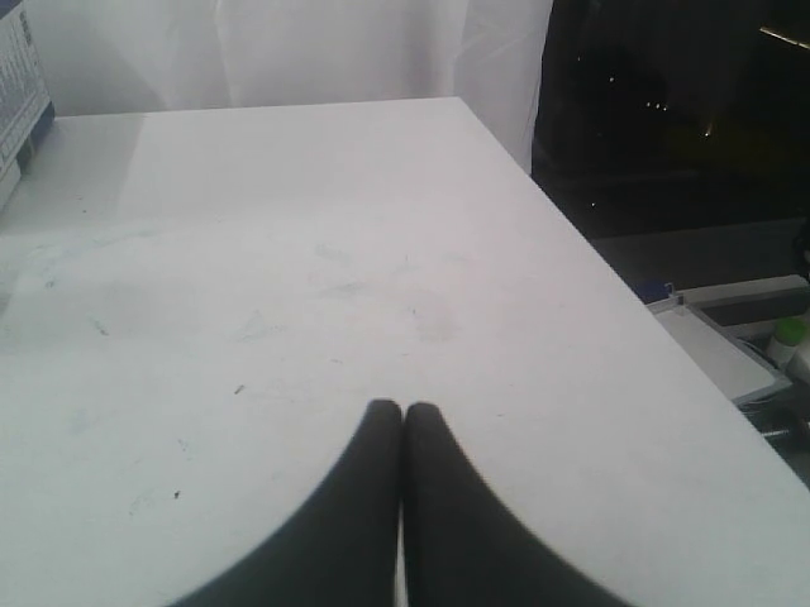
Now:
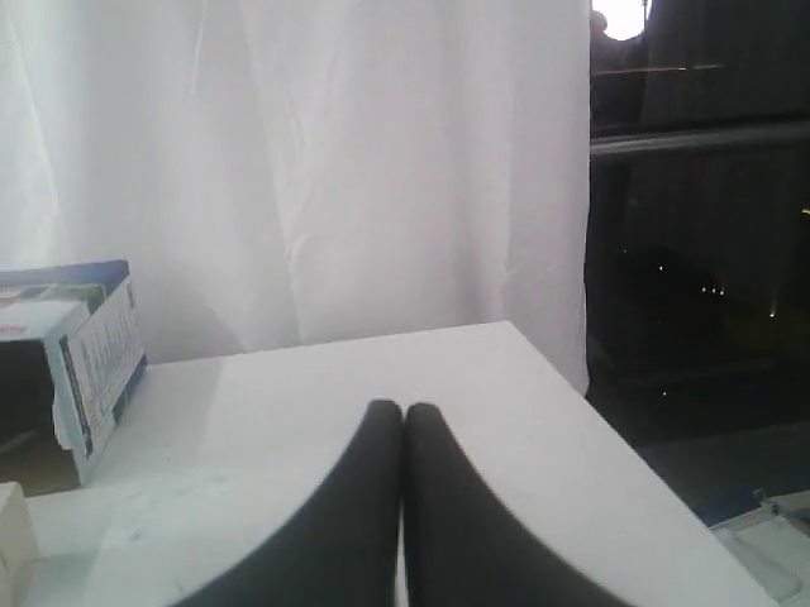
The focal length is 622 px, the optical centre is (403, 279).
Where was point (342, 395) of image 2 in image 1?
[277, 160]
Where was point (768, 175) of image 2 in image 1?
out of view
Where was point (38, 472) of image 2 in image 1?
out of view
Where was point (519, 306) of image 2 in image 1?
[472, 84]
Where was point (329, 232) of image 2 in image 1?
out of view
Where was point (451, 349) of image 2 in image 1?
[396, 122]
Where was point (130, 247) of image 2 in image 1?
out of view
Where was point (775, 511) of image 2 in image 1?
[680, 302]
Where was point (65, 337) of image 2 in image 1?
out of view
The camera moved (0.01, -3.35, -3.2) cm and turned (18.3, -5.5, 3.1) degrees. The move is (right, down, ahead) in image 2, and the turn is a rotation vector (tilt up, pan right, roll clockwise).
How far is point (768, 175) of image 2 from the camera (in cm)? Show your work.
Same point in image 1: out of view, so can't triangulate
Depth by eye ≈ 244.4 cm
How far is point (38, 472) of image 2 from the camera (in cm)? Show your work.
Same point in image 1: out of view, so can't triangulate
Depth by eye ≈ 49.3 cm
